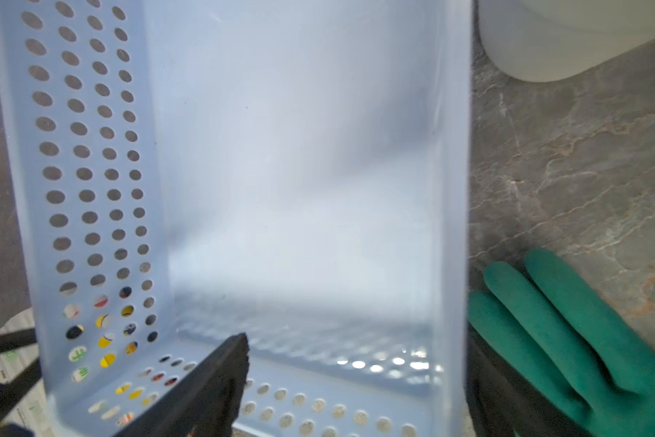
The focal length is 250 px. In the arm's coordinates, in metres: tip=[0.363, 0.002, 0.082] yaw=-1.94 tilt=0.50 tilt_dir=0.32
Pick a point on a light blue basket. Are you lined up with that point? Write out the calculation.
Light blue basket: at (238, 144)
Going straight down, the gripper lands at: (384, 290)
Gap right in the picture: about -0.108 m
Gap up in the picture: about 0.090 m
Picture right, in the arm's axes = (cos(yaw), sin(yaw)) = (cos(-1.94), sin(-1.94)) = (-0.361, -0.933)
Picture up, in the arm's axes = (-sin(yaw), cos(yaw)) = (0.933, -0.361)
Move = gap right * picture right + gap up * picture up = -0.108 * (-0.361, -0.933) + 0.090 * (0.933, -0.361) = (0.123, 0.068) m
Target = tip + move = (0.363, 0.002) + (0.123, 0.068) = (0.486, 0.070) m
Length of the move = sqrt(0.123^2 + 0.068^2) = 0.141 m
Lined up (within 0.02 m)? 0.141 >= 0.02, so no
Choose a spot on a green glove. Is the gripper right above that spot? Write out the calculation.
Green glove: at (564, 339)
Going straight down, the gripper lands at: (384, 290)
Gap right in the picture: about 0.088 m
Gap up in the picture: about -0.005 m
Picture right, in the arm's axes = (cos(yaw), sin(yaw)) = (cos(-1.94), sin(-1.94)) = (-0.361, -0.933)
Picture up, in the arm's axes = (-sin(yaw), cos(yaw)) = (0.933, -0.361)
Move = gap right * picture right + gap up * picture up = 0.088 * (-0.361, -0.933) + (-0.005) * (0.933, -0.361) = (-0.036, -0.080) m
Target = tip + move = (0.363, 0.002) + (-0.036, -0.080) = (0.327, -0.078) m
Length of the move = sqrt((-0.036)^2 + (-0.080)^2) = 0.088 m
Lined up (within 0.02 m)? 0.088 >= 0.02, so no
